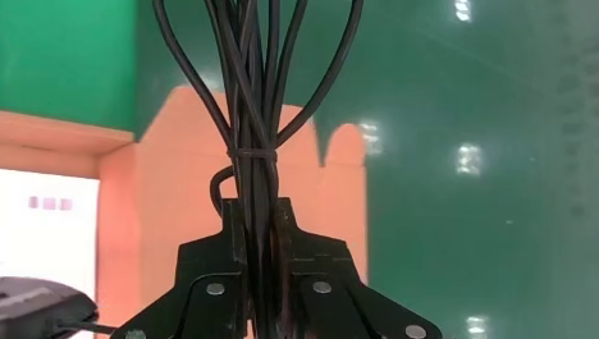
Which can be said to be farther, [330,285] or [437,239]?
[437,239]

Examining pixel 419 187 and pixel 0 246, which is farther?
pixel 419 187

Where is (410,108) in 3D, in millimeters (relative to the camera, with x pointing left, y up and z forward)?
(-125, 70, 675)

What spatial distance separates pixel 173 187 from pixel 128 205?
0.118 feet

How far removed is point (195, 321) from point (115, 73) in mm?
360

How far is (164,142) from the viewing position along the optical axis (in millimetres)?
390

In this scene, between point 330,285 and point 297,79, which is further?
point 297,79

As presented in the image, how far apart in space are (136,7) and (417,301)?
1.399 feet

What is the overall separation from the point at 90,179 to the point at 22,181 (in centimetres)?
5.0

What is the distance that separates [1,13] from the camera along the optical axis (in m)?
0.371

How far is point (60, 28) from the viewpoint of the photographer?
0.399 metres

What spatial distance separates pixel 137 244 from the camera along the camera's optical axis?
0.363 metres

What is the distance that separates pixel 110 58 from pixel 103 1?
1.78 inches

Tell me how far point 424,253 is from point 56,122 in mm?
454

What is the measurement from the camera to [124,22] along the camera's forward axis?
1.442 ft

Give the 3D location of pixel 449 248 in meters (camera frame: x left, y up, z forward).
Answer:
(-0.176, -0.096, 0.689)

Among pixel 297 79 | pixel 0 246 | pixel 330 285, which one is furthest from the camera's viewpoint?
pixel 297 79

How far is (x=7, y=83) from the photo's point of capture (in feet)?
1.197

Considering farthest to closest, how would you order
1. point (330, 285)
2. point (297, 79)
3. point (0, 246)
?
point (297, 79) > point (0, 246) > point (330, 285)

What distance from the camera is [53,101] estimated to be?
38.5cm

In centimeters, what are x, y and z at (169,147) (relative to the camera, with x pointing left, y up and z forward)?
(9.3, 1.5, 39.3)

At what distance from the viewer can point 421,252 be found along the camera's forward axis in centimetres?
65.7

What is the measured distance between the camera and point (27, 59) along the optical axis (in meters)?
0.378
